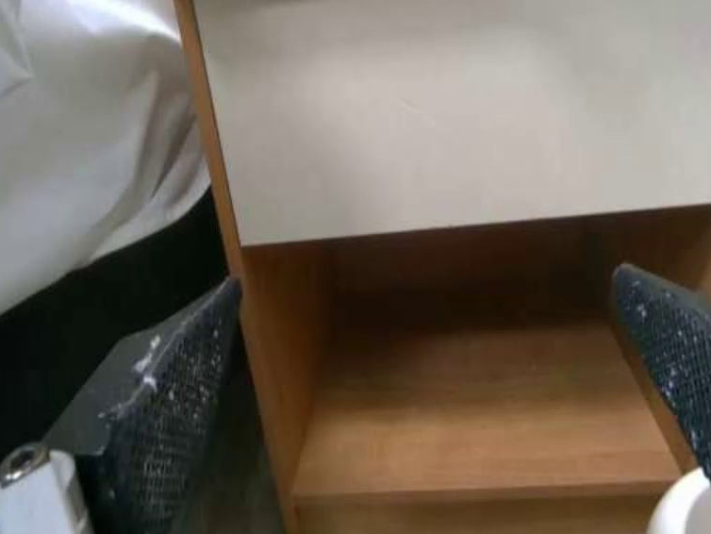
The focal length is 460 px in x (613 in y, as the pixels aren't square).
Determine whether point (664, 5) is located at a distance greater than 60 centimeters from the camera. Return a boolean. false
